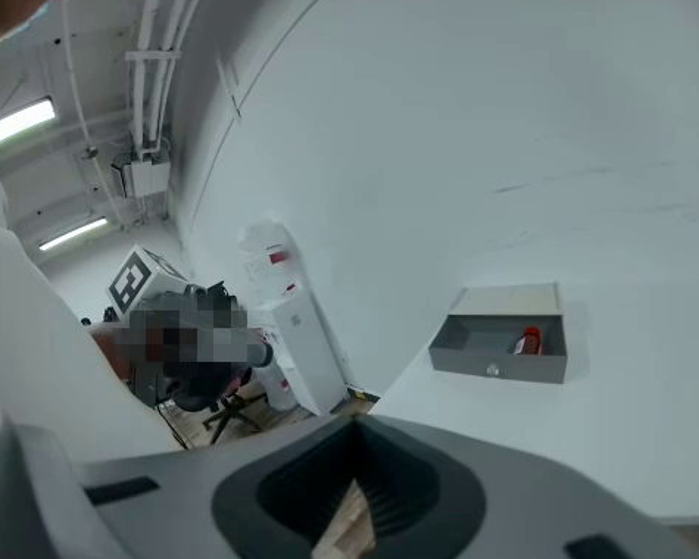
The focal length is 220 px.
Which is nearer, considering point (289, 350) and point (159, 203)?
point (289, 350)

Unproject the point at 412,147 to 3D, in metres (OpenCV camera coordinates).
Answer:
(0.189, -0.407, 0.628)

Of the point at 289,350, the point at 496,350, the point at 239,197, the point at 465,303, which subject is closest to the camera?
the point at 496,350

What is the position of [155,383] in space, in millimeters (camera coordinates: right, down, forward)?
(-183, 91, 157)

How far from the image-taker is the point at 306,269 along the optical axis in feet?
3.922

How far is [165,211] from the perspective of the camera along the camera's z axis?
3462 millimetres

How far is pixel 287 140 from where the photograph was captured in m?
0.971

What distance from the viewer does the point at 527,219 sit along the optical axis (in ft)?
1.583

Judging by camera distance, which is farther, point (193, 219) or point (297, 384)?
point (193, 219)

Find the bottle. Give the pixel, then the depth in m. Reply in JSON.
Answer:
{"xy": [529, 342], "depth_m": 0.292}

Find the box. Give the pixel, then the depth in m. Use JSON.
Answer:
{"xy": [481, 358], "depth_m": 0.303}

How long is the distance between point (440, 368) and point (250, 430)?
149.0cm

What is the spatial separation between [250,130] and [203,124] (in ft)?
3.002

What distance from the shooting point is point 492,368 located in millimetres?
293

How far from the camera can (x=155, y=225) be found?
3448mm

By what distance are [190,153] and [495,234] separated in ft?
9.175

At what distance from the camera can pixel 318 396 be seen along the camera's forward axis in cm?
118.6

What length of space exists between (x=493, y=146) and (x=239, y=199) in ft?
5.024

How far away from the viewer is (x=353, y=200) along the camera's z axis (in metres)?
0.844
